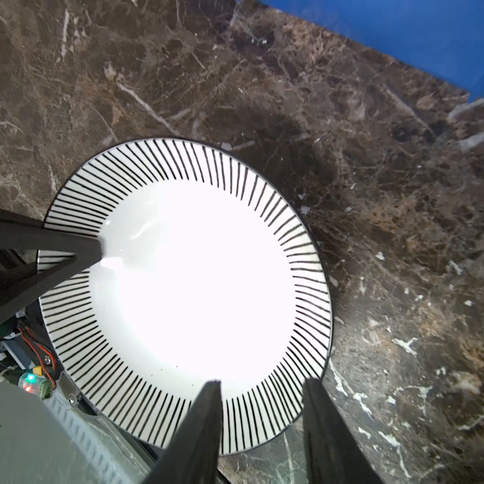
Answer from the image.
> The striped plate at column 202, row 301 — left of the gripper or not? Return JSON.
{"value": true}
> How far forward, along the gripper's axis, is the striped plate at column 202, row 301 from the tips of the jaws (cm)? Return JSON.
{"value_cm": 10.2}
